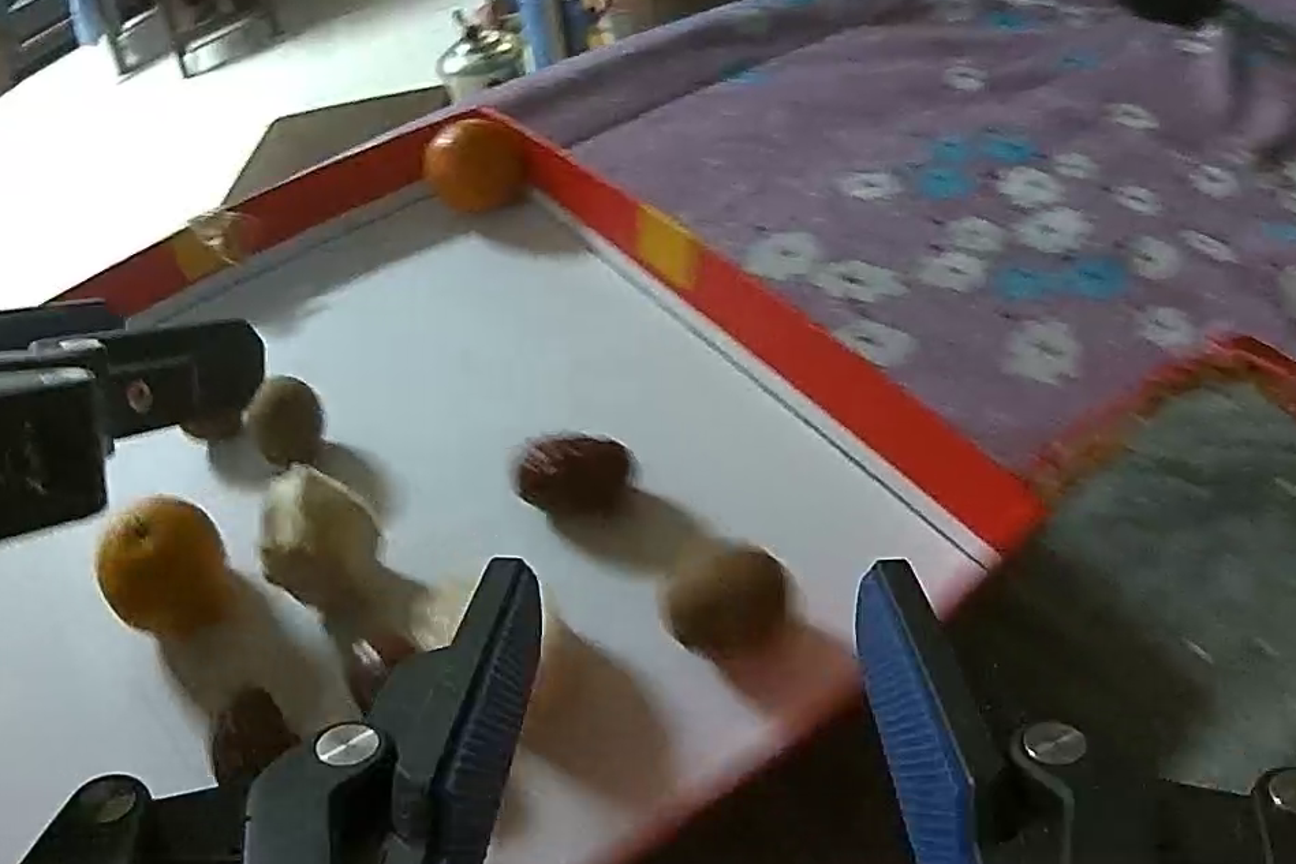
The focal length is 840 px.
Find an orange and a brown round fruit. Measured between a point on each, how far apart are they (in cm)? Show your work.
Orange: at (157, 561), depth: about 15.6 cm
Brown round fruit: at (727, 598), depth: about 15.6 cm
Offset in the image plane: about 12.5 cm
Depth offset = 15.6 - 15.6 = 0.0 cm
Distance = sqrt(offset in the image plane^2 + depth offset^2) = sqrt(12.5^2 + 0.0^2) = 12.5 cm
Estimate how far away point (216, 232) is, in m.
0.27
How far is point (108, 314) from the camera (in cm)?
17.4
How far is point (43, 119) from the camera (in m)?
2.50
